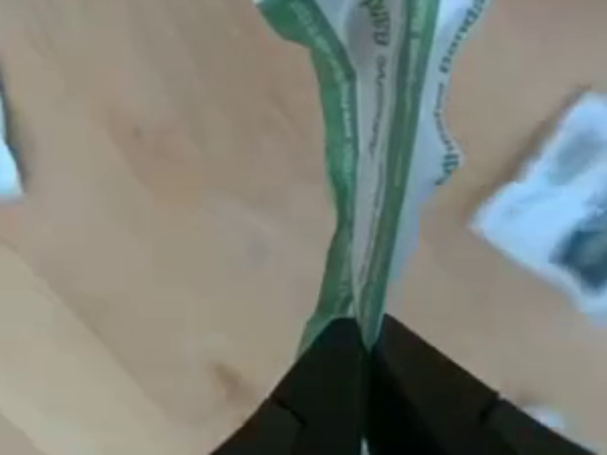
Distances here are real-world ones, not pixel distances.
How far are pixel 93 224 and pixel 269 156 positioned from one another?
0.06 metres

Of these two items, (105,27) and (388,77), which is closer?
(388,77)

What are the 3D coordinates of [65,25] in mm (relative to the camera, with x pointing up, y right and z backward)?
(55, -65, -175)

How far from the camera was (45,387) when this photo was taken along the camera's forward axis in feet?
0.71

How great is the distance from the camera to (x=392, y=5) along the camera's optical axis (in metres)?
0.10

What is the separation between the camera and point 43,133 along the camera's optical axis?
186mm

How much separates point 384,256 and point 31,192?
0.13 meters

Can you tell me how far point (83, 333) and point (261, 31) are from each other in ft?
0.36

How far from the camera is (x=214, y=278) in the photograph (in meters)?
0.20

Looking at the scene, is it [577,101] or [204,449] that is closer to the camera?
[577,101]

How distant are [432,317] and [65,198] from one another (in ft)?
0.38

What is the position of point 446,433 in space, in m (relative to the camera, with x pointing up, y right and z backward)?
(-0.021, 0.014, -0.066)

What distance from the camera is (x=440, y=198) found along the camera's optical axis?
18.9 cm

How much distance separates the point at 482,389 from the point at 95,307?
156 millimetres

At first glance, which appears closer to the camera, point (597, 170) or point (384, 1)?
point (384, 1)

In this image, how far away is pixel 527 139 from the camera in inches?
7.18

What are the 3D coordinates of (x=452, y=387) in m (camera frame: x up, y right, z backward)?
(-0.019, 0.017, -0.077)

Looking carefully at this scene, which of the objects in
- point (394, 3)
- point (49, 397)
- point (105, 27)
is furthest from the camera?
point (49, 397)

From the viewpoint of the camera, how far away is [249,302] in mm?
204

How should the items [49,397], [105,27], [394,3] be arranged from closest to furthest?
[394,3]
[105,27]
[49,397]

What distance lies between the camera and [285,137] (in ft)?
0.61

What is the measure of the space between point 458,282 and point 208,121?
0.09 m

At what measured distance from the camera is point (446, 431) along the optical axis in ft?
0.22
